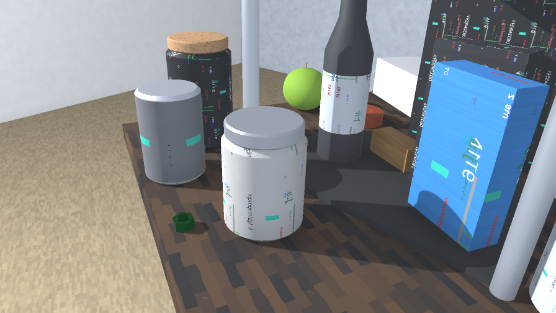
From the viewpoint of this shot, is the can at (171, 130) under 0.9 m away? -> yes
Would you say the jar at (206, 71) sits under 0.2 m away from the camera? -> no
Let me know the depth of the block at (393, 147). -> 0.518 m
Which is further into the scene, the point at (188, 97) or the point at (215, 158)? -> the point at (215, 158)
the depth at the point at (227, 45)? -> 0.531 m
